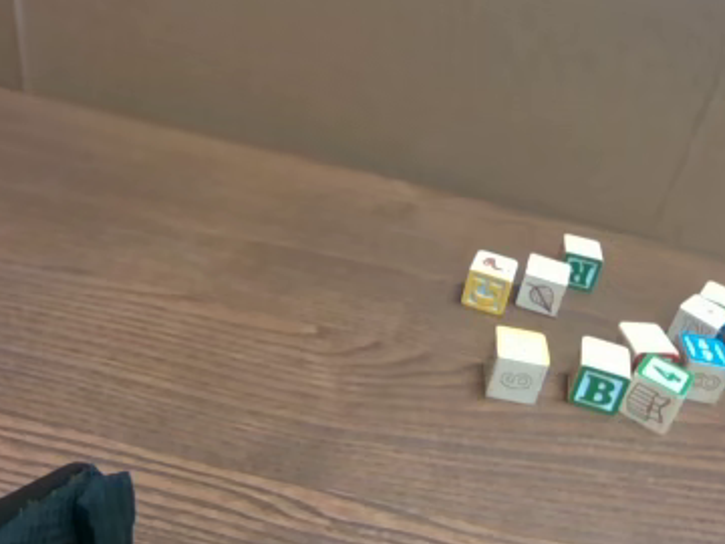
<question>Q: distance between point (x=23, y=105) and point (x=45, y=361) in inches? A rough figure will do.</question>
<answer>15</answer>
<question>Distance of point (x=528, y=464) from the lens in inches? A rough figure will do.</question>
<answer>13</answer>
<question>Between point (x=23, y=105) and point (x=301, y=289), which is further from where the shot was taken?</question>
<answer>point (x=23, y=105)</answer>
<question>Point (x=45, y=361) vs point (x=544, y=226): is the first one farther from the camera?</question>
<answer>Nope</answer>
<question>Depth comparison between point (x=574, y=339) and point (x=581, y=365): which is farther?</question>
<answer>point (x=574, y=339)</answer>
